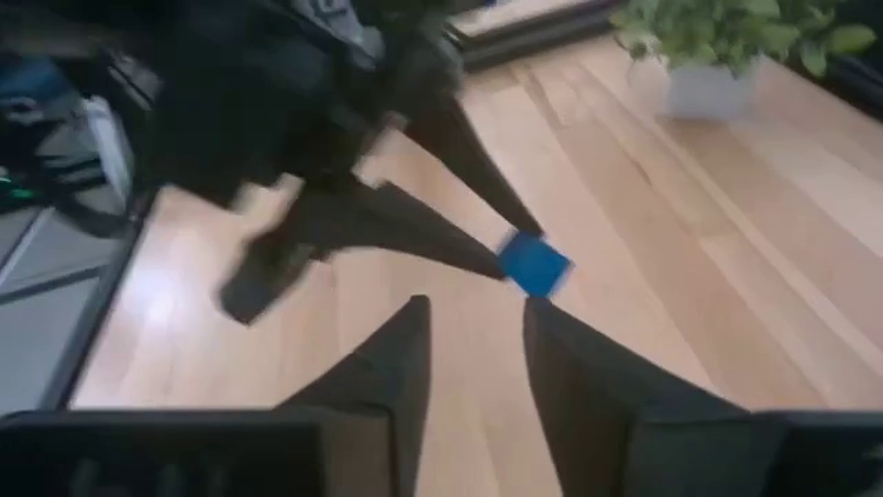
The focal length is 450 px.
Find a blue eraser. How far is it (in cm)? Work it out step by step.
Position in the image: (534, 264)
Edges: (504, 244), (557, 284)
Size in pixels = √((557 − 504)² + (284 − 244)²) = 66 px
True size ≈ 2.7 cm
Depth = focal length × true size / size in pixels = 450 × 2.7 / 66 = 18.4 cm
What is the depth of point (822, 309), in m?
0.278
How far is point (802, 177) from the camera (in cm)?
35.0
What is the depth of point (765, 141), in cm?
38.5
